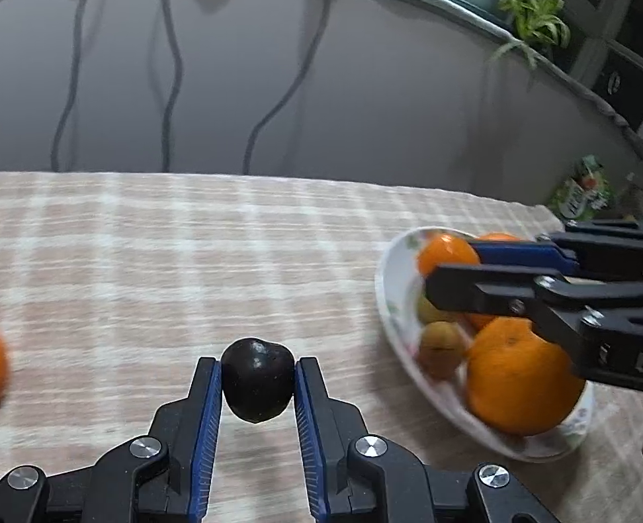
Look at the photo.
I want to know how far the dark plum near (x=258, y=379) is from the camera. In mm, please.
113
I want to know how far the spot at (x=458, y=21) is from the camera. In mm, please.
463
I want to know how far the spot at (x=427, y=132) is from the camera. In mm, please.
596
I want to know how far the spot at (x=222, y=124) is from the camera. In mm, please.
465
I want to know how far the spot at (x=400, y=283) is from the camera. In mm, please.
244
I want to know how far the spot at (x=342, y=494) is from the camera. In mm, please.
71
